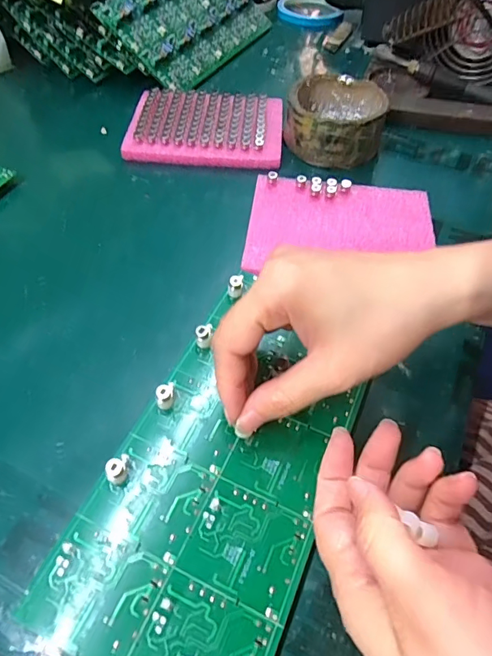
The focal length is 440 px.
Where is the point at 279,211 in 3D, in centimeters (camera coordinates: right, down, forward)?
(2.6, -9.3, 35.4)

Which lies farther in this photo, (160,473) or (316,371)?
(160,473)

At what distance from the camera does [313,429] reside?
0.25 metres

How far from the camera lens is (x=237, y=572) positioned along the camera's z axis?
0.20 m

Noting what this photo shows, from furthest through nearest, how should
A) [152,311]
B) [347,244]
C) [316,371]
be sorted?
1. [347,244]
2. [152,311]
3. [316,371]

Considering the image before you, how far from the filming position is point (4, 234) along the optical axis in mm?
340

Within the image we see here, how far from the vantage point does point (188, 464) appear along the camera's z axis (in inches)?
9.13

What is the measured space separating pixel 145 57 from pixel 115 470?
41.8 cm

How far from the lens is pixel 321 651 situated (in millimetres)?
194

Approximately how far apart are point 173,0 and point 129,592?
55.9 cm

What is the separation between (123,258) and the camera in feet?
1.10

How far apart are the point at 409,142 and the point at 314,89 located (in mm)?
106

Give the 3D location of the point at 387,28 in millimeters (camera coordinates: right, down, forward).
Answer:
(154, -326, 485)

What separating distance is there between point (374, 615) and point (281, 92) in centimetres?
50.5

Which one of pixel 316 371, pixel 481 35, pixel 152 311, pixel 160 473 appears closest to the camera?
pixel 316 371

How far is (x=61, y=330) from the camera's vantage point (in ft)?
0.95

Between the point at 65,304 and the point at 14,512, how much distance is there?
0.443ft

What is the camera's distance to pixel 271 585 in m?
0.20

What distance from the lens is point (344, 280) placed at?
200mm

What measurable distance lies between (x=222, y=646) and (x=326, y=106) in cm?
44.6

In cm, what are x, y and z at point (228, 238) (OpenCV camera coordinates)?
(-1.3, -6.9, 34.5)

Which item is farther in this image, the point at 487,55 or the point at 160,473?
the point at 487,55

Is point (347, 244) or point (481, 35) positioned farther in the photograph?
point (481, 35)
